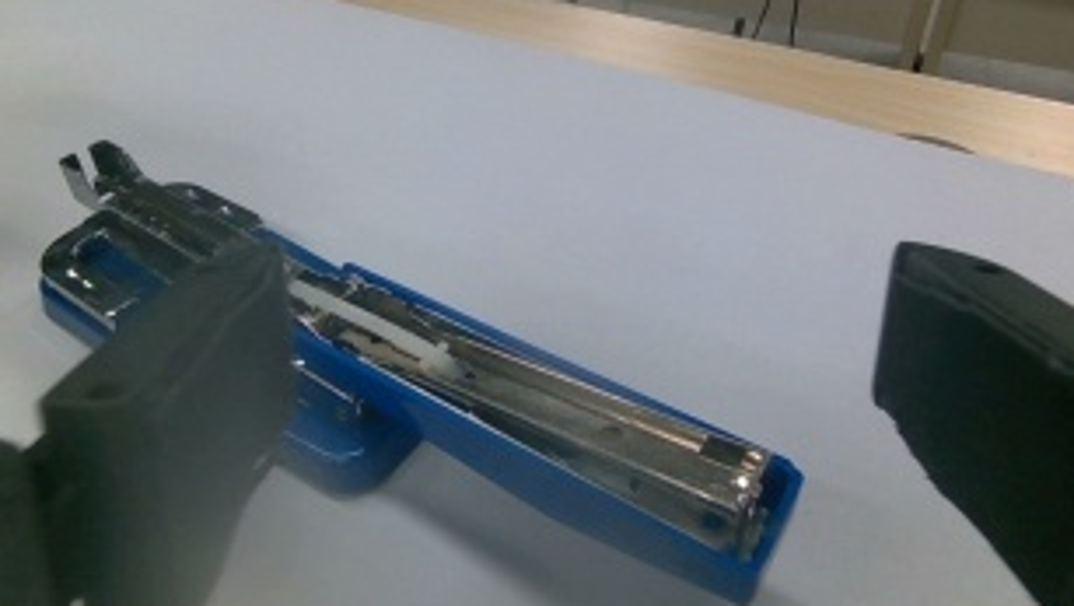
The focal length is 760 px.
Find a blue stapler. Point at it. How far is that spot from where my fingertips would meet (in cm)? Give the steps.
Where the fingertips would meet: at (576, 277), depth ~ 11.2 cm
Blue stapler: at (638, 474), depth ~ 13.2 cm
Forward = object depth - fingertip depth = 13.2 - 11.2 = 2.0 cm
Right of the fingertips ~ 1.2 cm
Down from the fingertips ~ 3.5 cm
Total distance = sqrt(forward**2 + right**2 + down**2) = sqrt(2.0**2 + 1.2**2 + 3.5**2) = 4.2 cm
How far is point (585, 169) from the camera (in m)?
0.272
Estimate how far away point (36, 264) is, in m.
0.245
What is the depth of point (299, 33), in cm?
38.2
